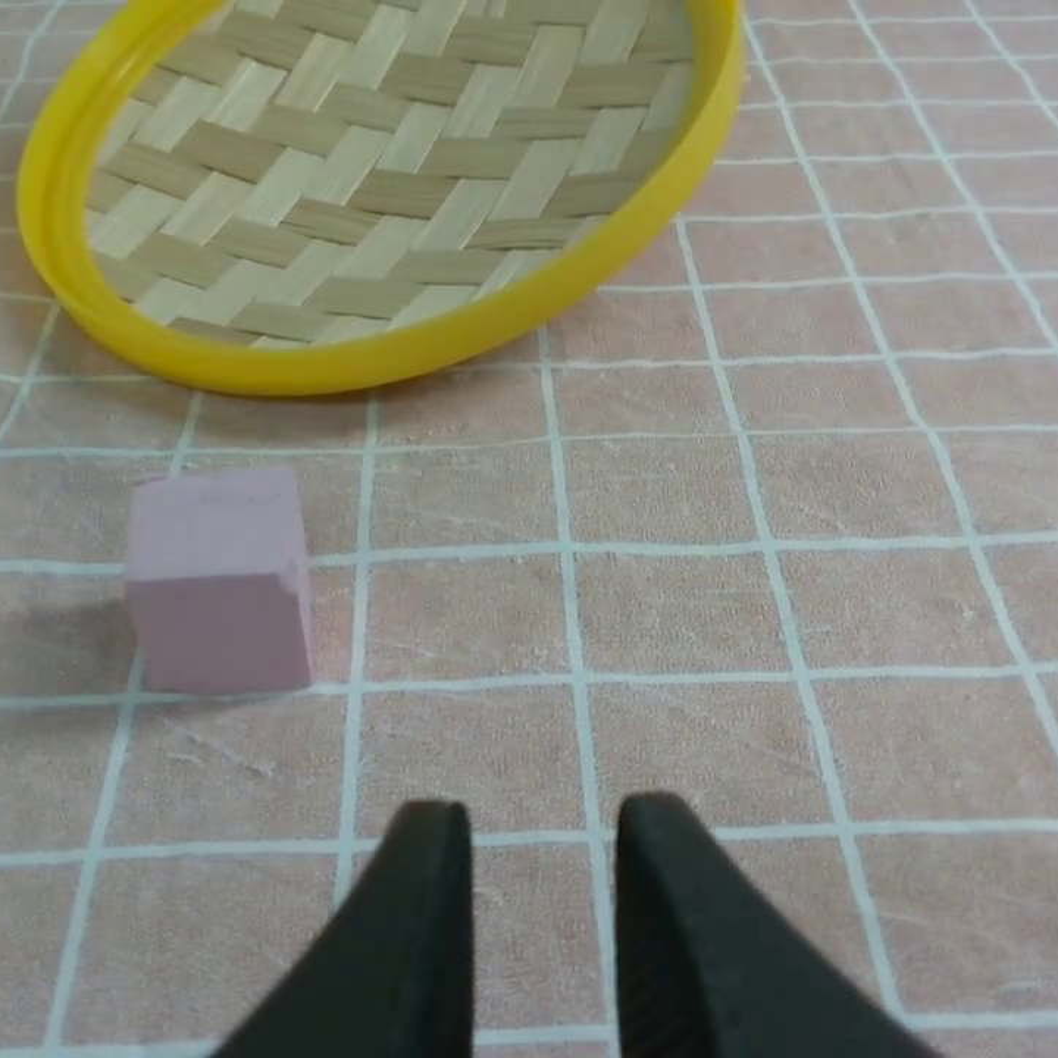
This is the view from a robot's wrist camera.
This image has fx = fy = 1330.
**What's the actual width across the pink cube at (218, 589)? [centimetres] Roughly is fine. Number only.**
4

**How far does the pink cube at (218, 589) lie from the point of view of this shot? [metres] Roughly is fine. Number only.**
0.27

